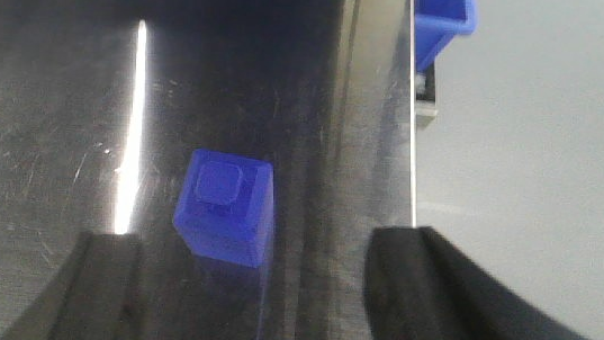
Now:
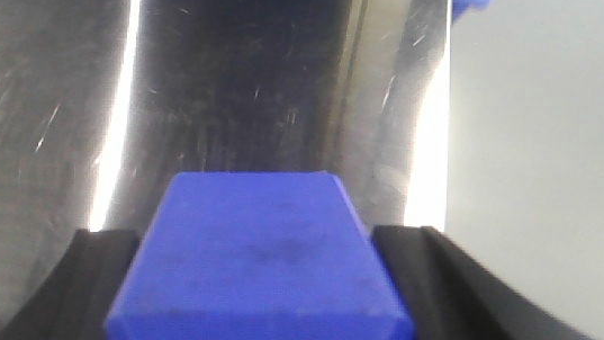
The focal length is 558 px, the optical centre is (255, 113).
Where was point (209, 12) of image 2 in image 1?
[203, 86]
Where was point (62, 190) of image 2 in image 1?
hidden
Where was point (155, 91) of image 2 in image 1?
[159, 160]
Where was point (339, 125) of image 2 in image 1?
[320, 181]
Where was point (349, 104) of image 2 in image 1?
[328, 161]
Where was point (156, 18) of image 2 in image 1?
[157, 94]
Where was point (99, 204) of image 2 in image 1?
hidden
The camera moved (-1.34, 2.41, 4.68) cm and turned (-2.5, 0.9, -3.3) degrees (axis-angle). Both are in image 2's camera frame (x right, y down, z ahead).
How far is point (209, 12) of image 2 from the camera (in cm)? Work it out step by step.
Same point in image 1: (203, 86)
Lens distortion: small
Corrected for the turn = (203, 86) rotated by (2.5, -0.9, 3.3) degrees = (196, 58)
Disparity in y = 58 − 12 = 46 px
Pixels from centre = 58 − 113 = -55 px
Depth = (focal length × move down − pixels from centre × move ahead) ÷ disparity = (558 × 2.41 − (-55) × 4.68) ÷ 46 = (1344.78 − (-257.4)) ÷ 46 = 1602.18 ÷ 46 = 34.8 cm
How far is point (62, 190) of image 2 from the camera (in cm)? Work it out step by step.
Same point in image 1: hidden, so can't triangulate
Depth ≈ 29.9 cm
